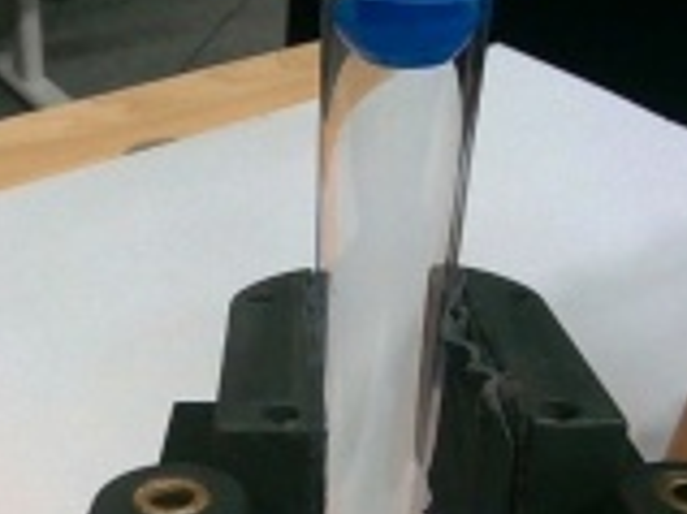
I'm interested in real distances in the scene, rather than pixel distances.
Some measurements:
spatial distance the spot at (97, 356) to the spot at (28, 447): 4.8 cm
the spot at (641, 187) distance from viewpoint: 48.5 cm
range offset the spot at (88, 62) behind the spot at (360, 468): 191.5 cm
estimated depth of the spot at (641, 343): 37.6 cm
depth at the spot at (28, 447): 28.6 cm
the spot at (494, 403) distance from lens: 8.0 cm
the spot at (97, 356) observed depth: 32.6 cm
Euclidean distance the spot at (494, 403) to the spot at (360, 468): 1.5 cm
